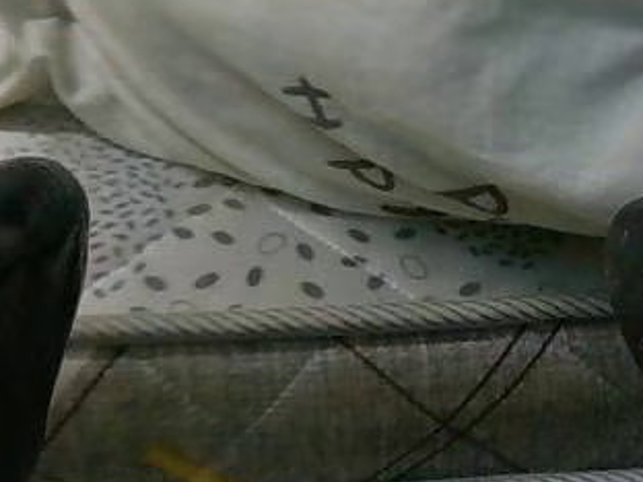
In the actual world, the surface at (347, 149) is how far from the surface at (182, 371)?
9.2 cm
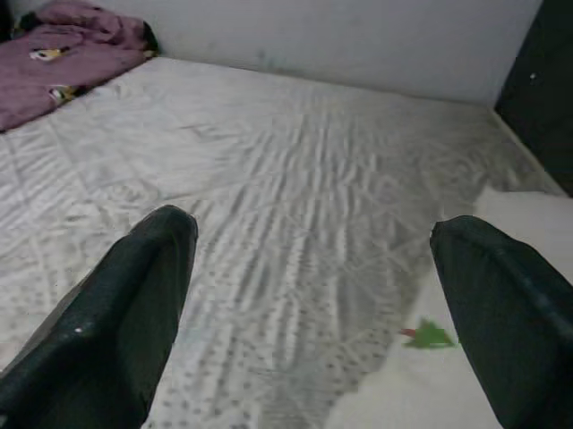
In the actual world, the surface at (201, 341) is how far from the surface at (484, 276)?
44.2 cm
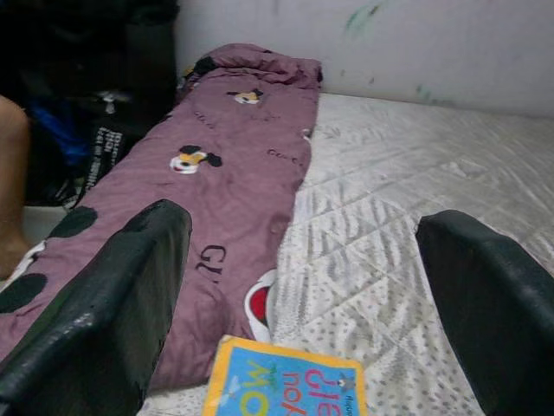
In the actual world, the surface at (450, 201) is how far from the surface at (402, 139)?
34.7 cm
